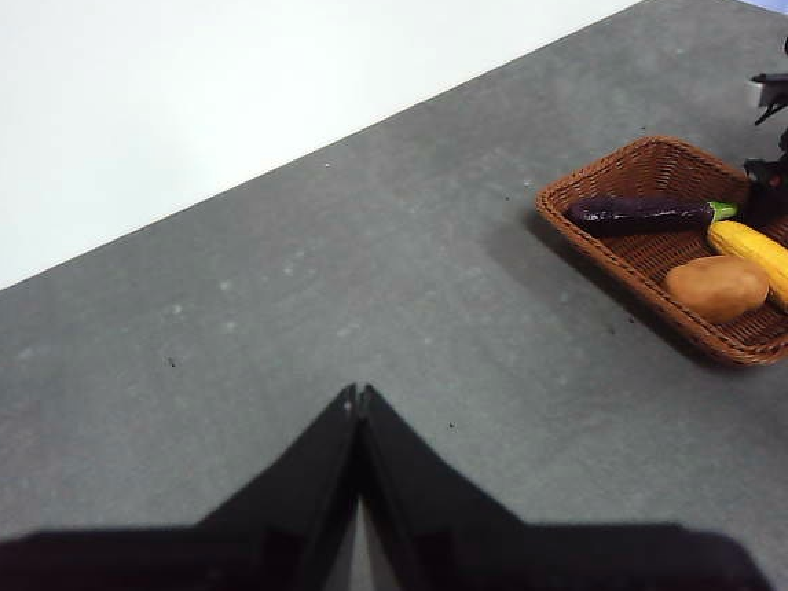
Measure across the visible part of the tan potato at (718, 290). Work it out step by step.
Real size ~ 6.2 cm
Edges: (705, 257), (731, 321)
Size in the image = sqrt((731 - 705)**2 + (321 - 257)**2) = 69 px
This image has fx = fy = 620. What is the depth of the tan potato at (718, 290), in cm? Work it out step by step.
Depth = focal length * real size / size in the image = 620 * 6.2 / 69 = 55.7 cm
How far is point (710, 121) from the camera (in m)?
0.82
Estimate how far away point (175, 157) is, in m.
0.86
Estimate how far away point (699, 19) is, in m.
1.00
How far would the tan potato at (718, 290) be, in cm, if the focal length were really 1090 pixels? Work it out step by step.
Depth = focal length * real size / size in the image = 1090 * 6.2 / 69 = 97.9 cm
